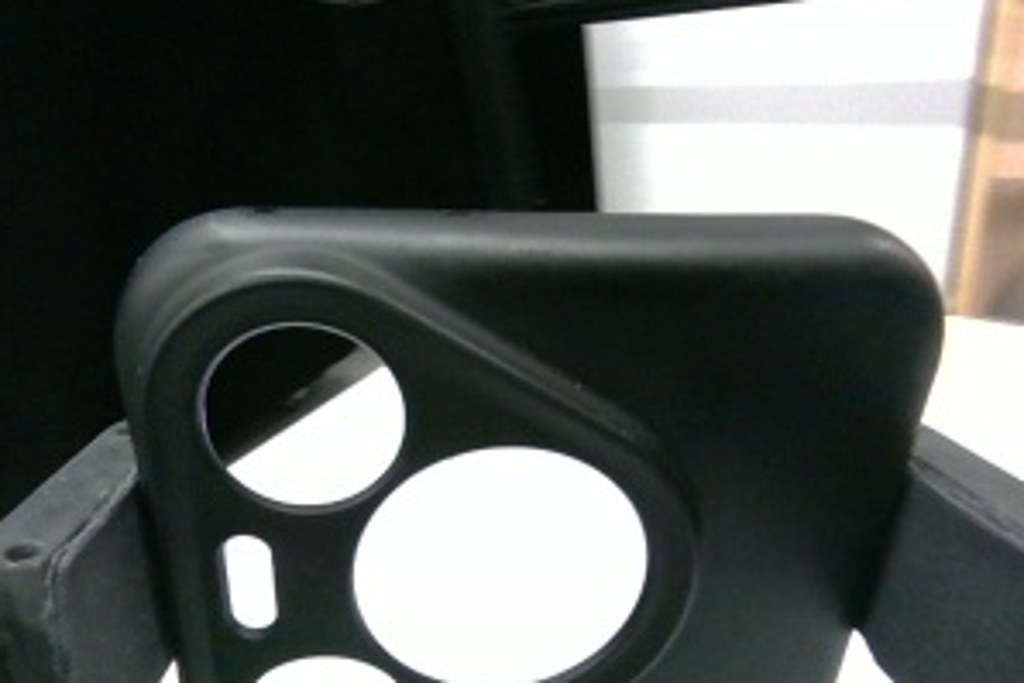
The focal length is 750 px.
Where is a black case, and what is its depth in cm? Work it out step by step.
Location: (692, 351)
Opposite edges: (152, 507), (895, 507)
Span in the image = 895 - 152 = 743 px
Real span ≈ 7.6 cm
Depth = focal length · real span / span in the image = 750 · 7.6 / 743 = 7.7 cm
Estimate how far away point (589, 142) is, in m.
1.415
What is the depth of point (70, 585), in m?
0.065
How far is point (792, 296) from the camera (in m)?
0.070
